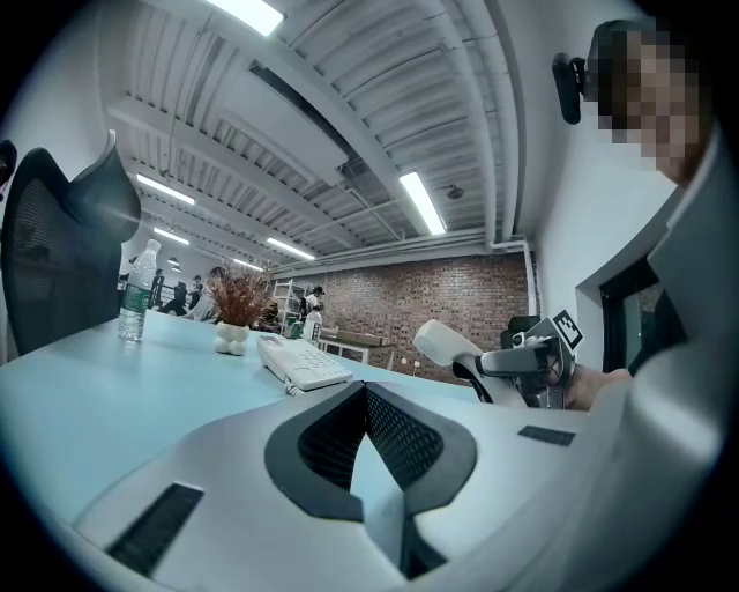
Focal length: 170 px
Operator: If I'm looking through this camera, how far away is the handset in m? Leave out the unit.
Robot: 0.19
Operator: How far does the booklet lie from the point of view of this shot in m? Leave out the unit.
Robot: No booklet in view
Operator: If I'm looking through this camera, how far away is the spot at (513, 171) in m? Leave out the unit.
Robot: 1.35
